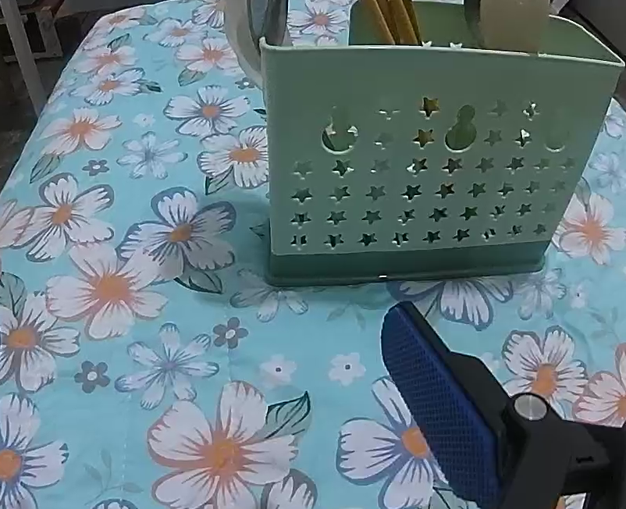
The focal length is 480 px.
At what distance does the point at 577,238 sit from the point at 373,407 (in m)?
0.194

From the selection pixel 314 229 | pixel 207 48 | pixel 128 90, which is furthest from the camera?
pixel 207 48

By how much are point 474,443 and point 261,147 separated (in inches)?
11.64

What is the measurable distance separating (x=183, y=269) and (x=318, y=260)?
0.078m

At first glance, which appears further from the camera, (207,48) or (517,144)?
(207,48)

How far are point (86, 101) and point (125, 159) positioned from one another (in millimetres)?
96

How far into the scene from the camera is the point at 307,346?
249 mm

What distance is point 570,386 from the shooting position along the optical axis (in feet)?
0.782

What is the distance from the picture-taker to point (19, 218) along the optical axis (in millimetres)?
279

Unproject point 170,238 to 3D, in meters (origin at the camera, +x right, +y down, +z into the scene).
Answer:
(-0.087, -0.009, 0.287)

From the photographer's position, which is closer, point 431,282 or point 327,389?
point 327,389

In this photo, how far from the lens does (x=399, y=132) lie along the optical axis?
0.674ft

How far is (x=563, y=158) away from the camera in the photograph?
22.8cm

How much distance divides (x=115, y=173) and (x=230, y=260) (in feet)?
0.370

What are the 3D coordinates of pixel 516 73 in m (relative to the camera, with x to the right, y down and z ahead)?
(0.093, -0.072, 0.186)

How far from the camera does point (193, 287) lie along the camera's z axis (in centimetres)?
26.5

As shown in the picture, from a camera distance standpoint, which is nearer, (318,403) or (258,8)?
(258,8)

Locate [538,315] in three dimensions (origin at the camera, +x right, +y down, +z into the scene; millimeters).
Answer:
(139, 41, 269)

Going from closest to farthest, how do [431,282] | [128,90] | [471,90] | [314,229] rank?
1. [471,90]
2. [314,229]
3. [431,282]
4. [128,90]

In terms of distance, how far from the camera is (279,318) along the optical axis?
10.15 inches

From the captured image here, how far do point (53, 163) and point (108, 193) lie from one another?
59mm

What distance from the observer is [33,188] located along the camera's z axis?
0.968 ft

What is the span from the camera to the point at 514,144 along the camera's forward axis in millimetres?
216
